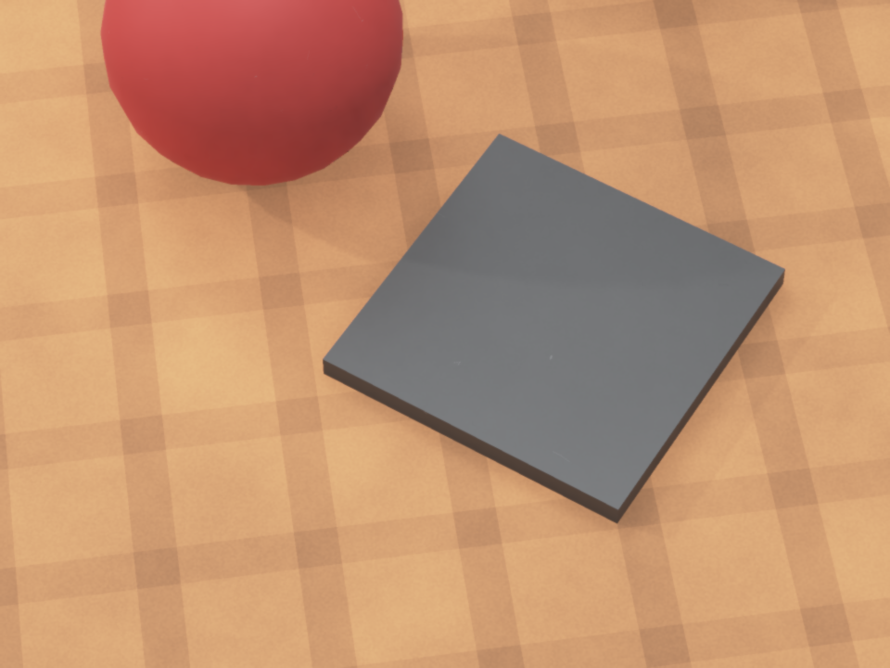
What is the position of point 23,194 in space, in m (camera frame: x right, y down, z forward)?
(-0.107, -0.035, 0.818)

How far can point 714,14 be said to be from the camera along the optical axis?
85.2 cm

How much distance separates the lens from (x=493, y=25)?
850mm

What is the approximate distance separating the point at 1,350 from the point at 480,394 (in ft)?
0.390

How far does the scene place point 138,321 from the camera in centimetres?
79.4

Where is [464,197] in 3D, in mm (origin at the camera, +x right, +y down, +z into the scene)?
(5, -34, 809)

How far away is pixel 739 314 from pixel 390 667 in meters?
0.127

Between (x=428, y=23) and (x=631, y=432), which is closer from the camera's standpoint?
(x=631, y=432)

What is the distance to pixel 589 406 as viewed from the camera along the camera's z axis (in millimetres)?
771

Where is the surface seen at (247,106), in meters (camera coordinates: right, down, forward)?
(-0.047, -0.054, 0.771)

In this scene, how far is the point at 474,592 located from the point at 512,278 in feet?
0.285

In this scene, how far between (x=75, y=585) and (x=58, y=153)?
0.426 feet

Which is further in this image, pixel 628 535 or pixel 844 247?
pixel 844 247

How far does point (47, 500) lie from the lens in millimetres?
764

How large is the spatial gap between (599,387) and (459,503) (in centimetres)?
4.5

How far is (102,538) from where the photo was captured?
0.758m

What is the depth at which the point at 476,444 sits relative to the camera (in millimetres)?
769

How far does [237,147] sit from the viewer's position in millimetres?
780

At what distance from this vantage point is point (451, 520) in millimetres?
760

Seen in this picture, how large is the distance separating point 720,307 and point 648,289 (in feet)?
0.060
